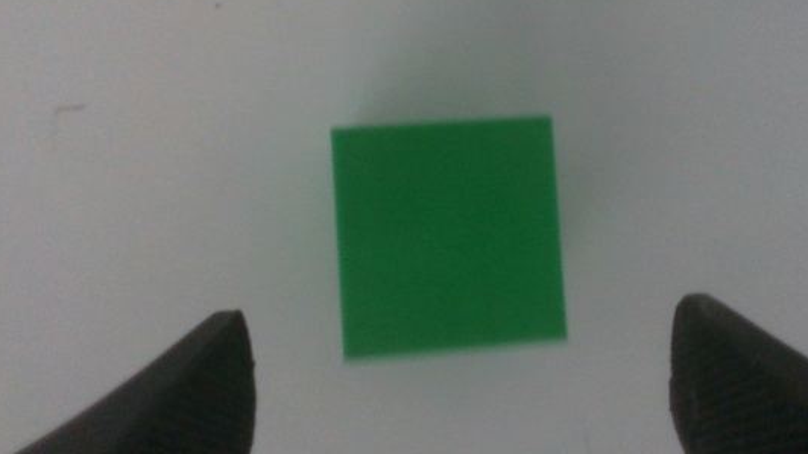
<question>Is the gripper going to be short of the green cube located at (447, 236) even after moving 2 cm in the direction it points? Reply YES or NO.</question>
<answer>YES</answer>
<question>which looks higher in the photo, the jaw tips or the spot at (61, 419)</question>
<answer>the jaw tips</answer>
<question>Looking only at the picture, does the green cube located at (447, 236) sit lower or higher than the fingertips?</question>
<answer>higher</answer>
